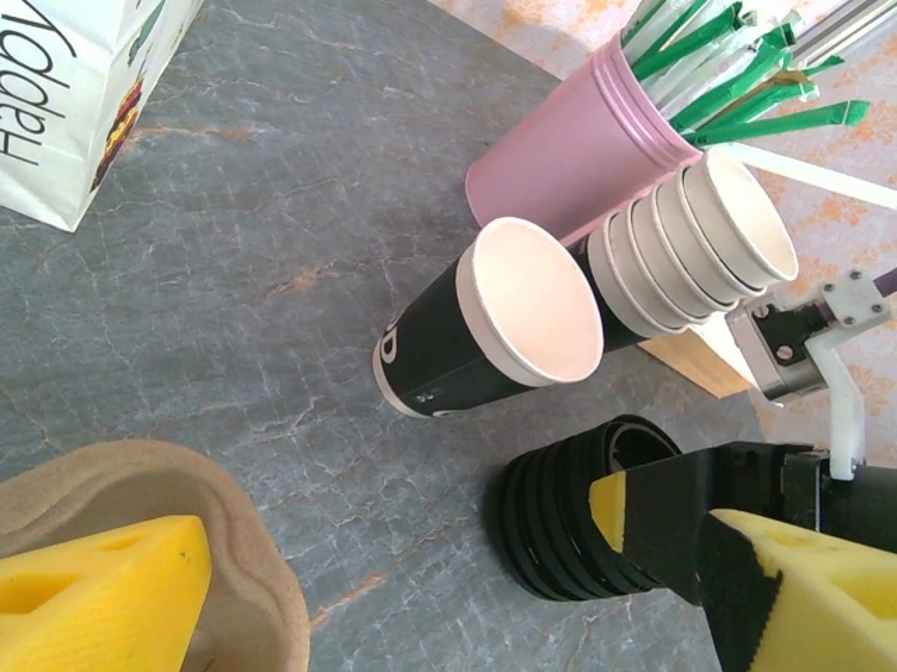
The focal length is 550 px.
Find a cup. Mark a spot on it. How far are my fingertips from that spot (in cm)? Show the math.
Where the fingertips would meet: pixel (448, 541), depth ≈ 9.4 cm
Cup: pixel (506, 325), depth ≈ 24.3 cm
Forward = object depth - fingertip depth = 24.3 - 9.4 = 14.9 cm
Right of the fingertips ≈ 2.7 cm
Down from the fingertips ≈ -4.0 cm
Distance = √(forward² + right² + down²) = √(14.9² + 2.7² + (-4.0)²) = 15.7 cm
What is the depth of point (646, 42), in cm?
33.2
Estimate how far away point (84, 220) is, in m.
0.257
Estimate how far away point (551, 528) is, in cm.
29.6
